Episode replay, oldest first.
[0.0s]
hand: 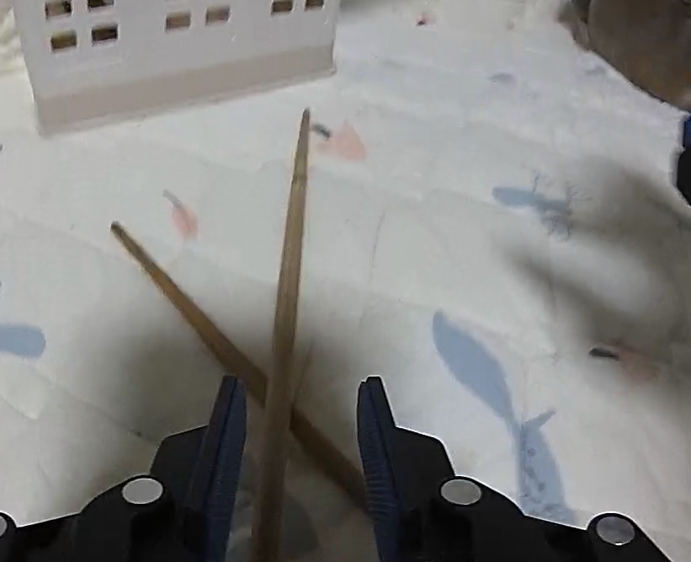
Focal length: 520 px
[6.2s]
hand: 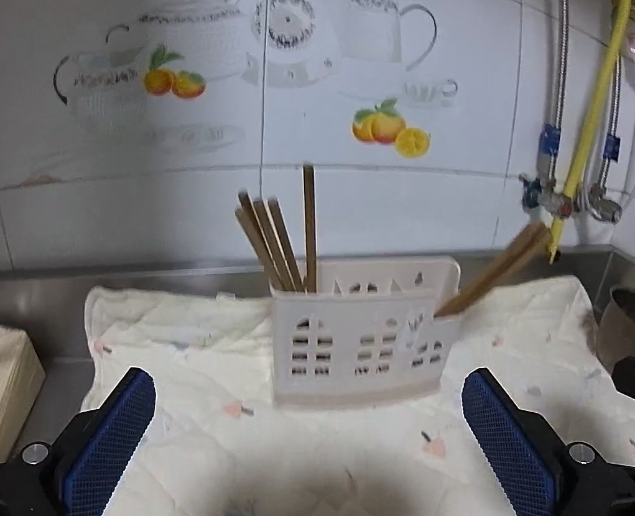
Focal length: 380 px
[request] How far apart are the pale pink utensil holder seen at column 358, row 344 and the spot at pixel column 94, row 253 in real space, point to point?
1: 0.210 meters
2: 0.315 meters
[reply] 2
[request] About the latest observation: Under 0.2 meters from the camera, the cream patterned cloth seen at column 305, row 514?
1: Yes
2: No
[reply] 2
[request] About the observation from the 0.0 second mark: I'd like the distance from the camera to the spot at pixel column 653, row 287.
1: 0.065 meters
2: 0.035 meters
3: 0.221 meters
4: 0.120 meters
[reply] 3
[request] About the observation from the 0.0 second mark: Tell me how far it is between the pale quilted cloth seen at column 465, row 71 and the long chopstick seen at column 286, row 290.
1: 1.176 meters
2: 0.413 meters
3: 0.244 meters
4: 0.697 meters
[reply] 3
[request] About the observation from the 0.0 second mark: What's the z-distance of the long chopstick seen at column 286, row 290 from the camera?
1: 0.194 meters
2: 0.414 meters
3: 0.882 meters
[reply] 1
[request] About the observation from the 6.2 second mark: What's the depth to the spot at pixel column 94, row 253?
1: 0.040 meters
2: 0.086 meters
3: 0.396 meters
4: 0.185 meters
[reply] 3
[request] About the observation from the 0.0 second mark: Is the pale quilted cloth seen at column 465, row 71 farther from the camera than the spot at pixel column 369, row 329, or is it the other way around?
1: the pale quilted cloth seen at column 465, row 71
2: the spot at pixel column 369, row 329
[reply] 1
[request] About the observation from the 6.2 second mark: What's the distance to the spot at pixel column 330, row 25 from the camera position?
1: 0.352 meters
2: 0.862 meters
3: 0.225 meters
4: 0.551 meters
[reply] 1
